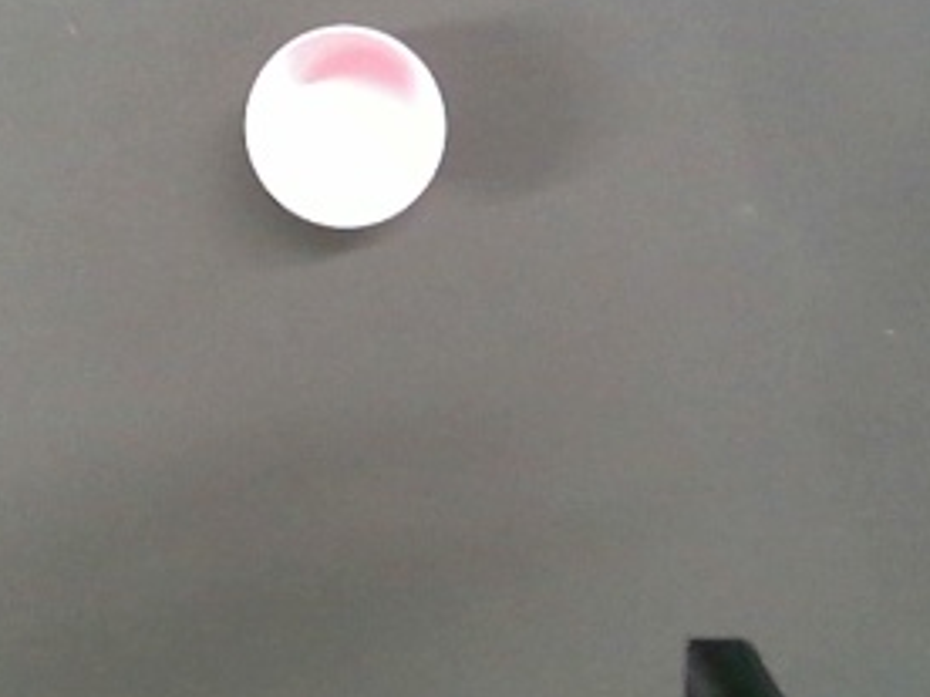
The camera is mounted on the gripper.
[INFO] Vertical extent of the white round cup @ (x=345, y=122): 2 inches
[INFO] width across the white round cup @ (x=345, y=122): 3 inches
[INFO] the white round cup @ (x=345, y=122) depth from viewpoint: 22 inches
